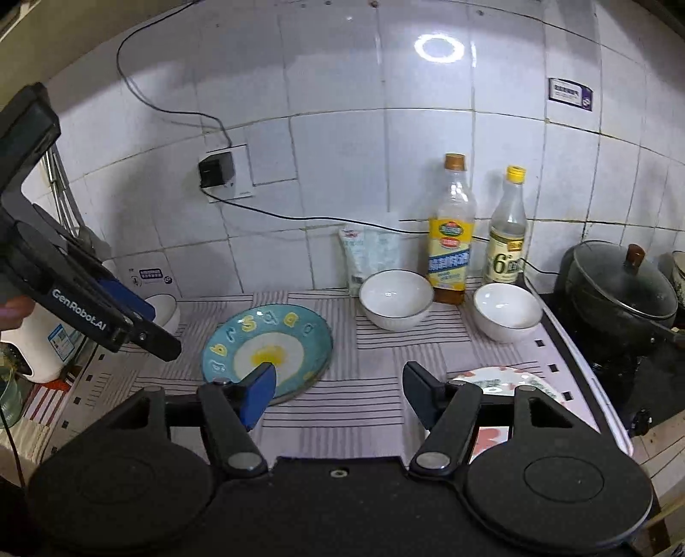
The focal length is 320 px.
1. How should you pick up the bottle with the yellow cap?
Grip it firmly around the body and keep it upright as you lift it.
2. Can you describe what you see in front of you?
I see a kitchen counter against a white tiled wall, with bowls, plates, two bottles and a packet on it, a lidded pot on the right, and black robotic gripper parts in the foreground.
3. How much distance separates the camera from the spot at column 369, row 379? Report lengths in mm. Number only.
422
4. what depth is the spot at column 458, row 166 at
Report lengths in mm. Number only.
422
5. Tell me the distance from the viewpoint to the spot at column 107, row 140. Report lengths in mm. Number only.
419
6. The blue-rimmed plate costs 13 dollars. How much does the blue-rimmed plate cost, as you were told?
13 dollars
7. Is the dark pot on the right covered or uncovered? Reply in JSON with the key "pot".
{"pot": "covered"}
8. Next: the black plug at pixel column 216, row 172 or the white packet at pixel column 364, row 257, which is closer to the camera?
black plug
